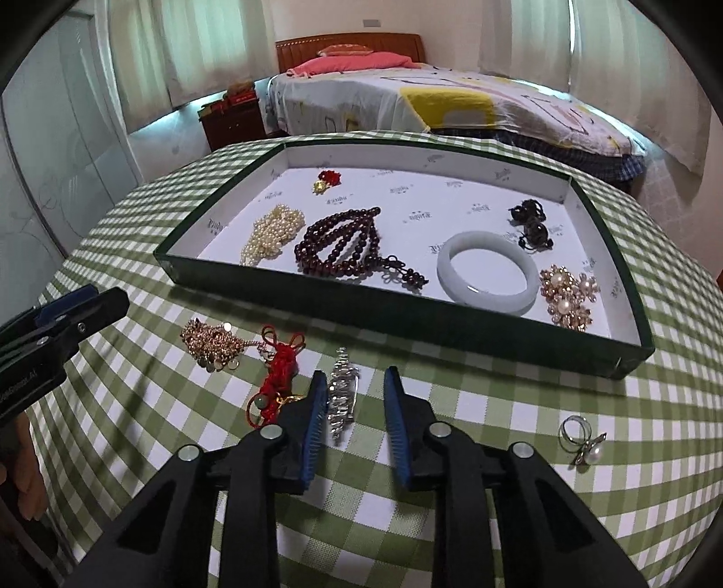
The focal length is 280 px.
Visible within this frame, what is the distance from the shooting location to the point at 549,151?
0.521 m

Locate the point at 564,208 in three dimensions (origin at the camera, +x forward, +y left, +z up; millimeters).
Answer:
(212, -220, 106)

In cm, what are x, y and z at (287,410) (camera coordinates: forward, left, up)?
(8.9, 2.3, -3.4)

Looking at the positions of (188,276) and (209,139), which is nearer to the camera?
(188,276)

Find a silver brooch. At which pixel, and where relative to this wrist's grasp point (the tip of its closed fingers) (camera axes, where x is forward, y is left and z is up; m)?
[342, 398], offset (-0.010, 0.006, -0.003)

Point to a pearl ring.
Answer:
(583, 437)

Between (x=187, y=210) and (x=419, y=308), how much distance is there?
31.1 cm

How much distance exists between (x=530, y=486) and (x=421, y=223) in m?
0.191

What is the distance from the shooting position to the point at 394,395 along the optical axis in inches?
3.90

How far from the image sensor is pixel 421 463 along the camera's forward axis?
2.63 inches

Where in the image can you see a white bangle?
[488, 278]

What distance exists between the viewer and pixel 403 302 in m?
0.118

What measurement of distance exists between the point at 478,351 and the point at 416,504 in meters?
0.081

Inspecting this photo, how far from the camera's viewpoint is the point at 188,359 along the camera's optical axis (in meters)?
0.148

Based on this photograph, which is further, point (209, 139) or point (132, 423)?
point (209, 139)

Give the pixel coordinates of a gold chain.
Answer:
[210, 342]

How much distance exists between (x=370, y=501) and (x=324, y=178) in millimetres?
270

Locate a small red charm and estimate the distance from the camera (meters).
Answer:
[328, 180], 0.256 meters

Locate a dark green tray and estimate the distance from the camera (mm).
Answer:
[452, 328], 122 mm

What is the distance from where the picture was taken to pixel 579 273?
0.158 metres

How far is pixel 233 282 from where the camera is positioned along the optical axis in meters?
0.155

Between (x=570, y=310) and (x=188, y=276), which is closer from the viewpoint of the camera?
(x=570, y=310)

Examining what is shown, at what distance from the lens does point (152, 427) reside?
120 millimetres
